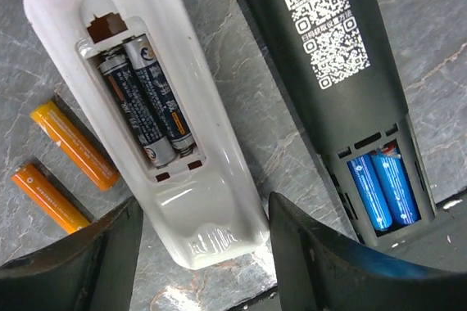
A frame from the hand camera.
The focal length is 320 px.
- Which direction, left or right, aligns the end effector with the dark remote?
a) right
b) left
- a
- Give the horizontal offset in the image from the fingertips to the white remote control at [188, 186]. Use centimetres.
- 0.6 cm left
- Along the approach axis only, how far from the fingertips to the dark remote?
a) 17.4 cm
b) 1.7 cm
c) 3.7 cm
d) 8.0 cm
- b
